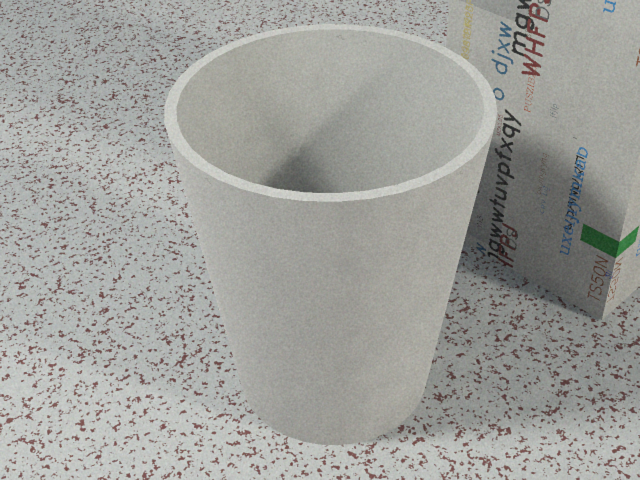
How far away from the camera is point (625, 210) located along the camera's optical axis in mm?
289

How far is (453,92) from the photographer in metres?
0.26

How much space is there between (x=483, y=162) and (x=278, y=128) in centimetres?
7.1

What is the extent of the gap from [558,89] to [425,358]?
8.7 centimetres

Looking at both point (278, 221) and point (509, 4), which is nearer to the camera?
point (278, 221)

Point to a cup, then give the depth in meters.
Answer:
[331,261], 0.225 meters

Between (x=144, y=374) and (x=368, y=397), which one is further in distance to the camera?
(x=144, y=374)

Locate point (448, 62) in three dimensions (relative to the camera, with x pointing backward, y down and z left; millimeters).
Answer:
(-258, -46, -33)

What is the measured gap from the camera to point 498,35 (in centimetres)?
29.3

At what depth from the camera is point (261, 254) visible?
0.750 ft

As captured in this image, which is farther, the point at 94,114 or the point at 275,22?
the point at 275,22

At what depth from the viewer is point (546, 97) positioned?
29.1 centimetres

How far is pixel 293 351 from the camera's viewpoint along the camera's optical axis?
0.25 m

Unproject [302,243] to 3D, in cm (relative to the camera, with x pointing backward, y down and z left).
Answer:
(-22.1, 0.1, 0.4)

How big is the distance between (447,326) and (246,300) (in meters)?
0.09

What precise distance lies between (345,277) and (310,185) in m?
0.07

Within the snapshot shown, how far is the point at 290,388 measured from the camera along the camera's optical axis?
10.43 inches

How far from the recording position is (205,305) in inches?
12.88
